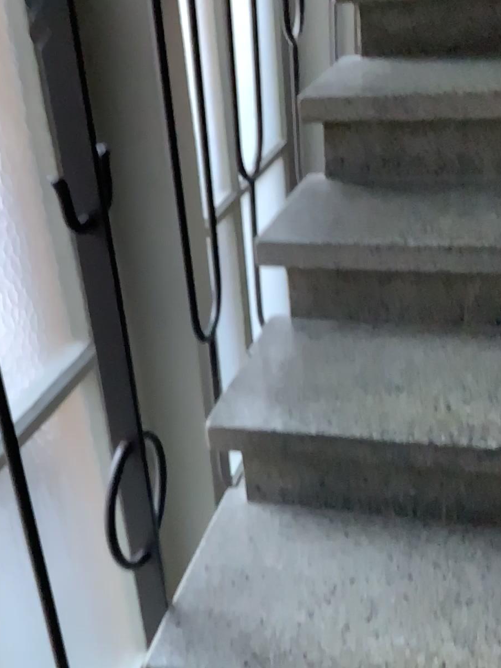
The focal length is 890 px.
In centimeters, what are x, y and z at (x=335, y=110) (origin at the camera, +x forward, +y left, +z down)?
(167, -16, -42)

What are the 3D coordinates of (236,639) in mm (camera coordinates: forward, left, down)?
(1112, 18, 388)

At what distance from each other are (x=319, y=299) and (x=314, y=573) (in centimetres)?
52

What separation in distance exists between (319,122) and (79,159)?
877 millimetres

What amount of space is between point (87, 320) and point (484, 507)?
2.04ft

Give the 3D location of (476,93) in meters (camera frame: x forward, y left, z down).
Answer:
(1.60, -0.40, -0.43)

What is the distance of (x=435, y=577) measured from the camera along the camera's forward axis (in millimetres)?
1187

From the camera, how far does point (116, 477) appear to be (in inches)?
43.6

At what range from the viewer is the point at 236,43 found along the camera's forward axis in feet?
9.44

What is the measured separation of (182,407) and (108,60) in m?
0.73

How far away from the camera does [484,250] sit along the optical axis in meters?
1.44

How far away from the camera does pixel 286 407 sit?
1.30m

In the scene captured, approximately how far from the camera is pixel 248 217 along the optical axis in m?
2.72

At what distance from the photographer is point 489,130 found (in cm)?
163

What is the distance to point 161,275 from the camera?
1851 millimetres

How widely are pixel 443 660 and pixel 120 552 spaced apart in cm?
45

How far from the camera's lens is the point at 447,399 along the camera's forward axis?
1272mm

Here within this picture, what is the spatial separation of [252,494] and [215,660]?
315 millimetres
